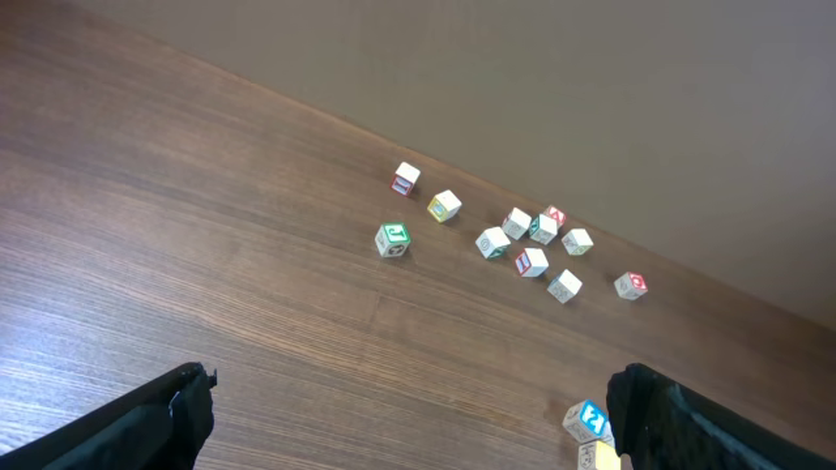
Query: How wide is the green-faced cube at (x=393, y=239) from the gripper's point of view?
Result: Something like 44 millimeters.
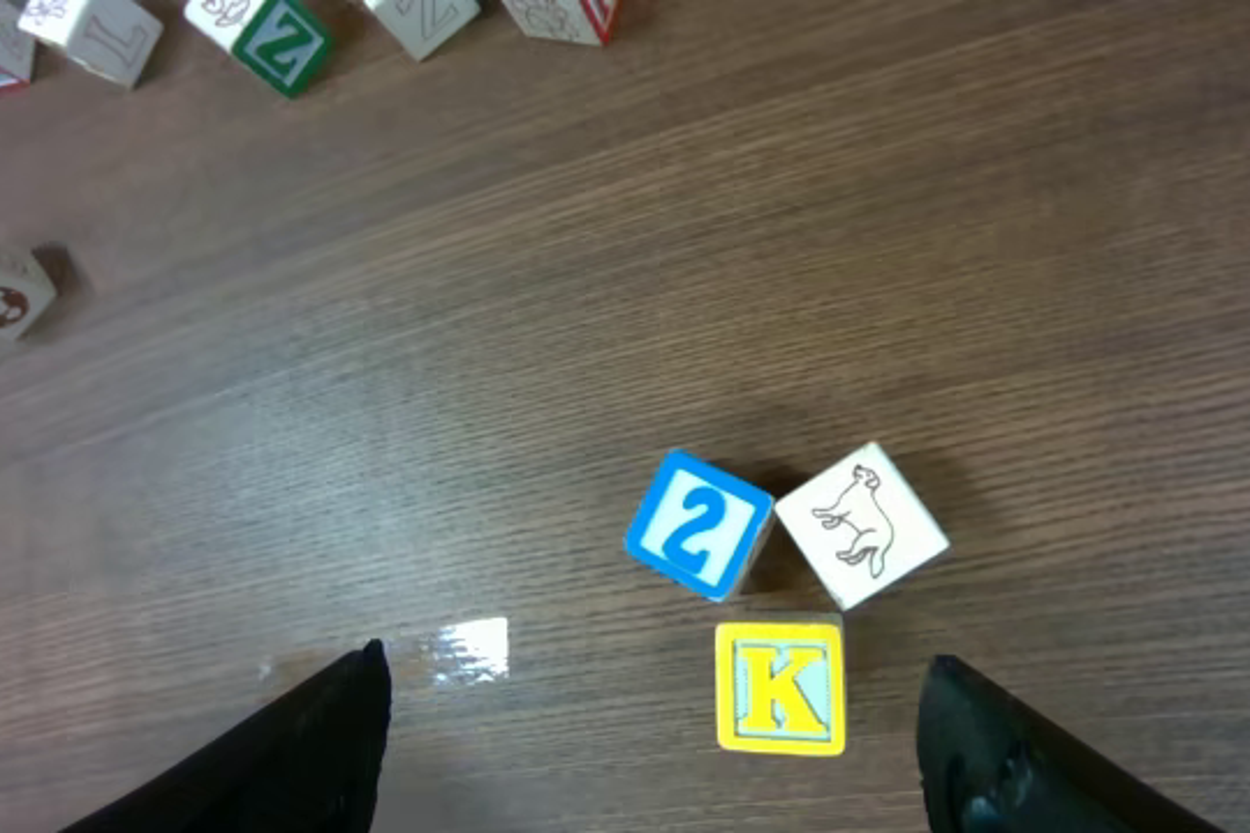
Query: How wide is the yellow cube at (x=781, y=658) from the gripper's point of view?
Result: Something like 28 millimeters.
